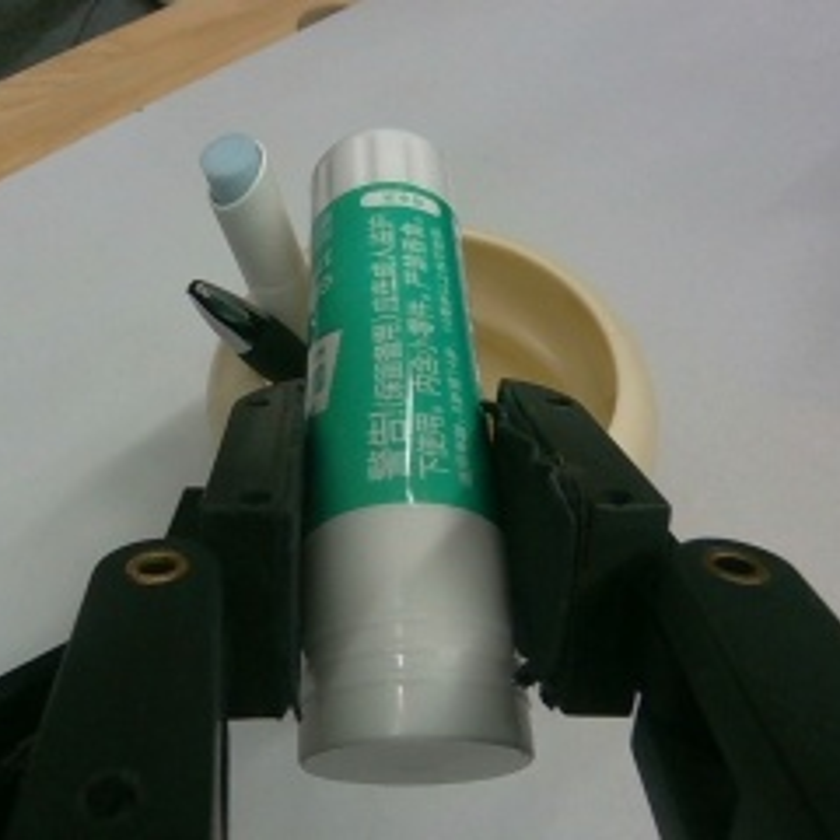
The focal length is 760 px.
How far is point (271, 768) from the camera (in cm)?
21.0
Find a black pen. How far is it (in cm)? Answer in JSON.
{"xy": [253, 334], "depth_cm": 15.0}
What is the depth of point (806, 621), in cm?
6.3
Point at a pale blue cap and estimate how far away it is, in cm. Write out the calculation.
Pixel: (232, 152)
Endpoints: (223, 136), (242, 192)
Size in the image = sqrt((242 - 223)^2 + (192 - 136)^2) = 59 px
True size: about 1.0 cm
Depth = focal length * true size / size in the image = 760 * 1.0 / 59 = 12.9 cm
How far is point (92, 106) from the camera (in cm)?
40.1
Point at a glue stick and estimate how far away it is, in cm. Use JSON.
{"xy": [414, 701], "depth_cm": 7.7}
